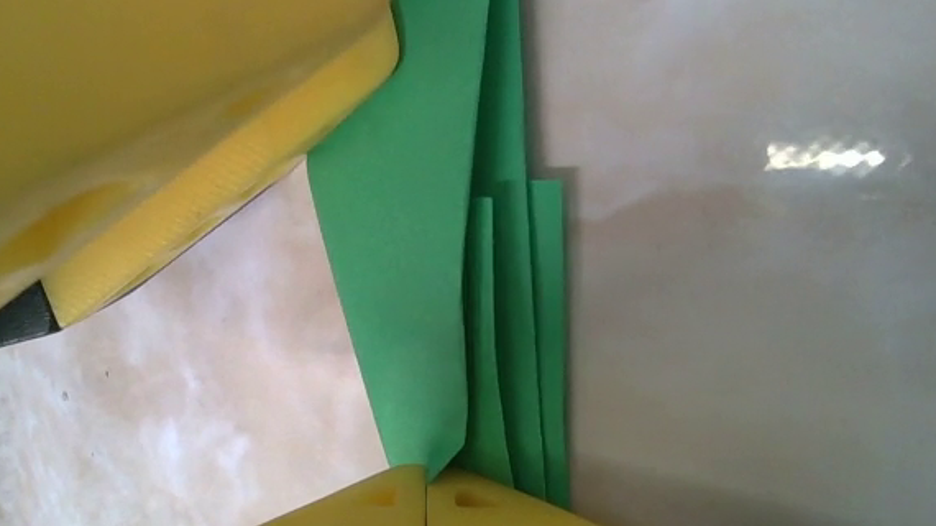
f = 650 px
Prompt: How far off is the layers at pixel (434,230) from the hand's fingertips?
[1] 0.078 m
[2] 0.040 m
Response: [2] 0.040 m

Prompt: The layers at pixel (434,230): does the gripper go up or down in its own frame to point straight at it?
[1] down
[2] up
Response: [2] up

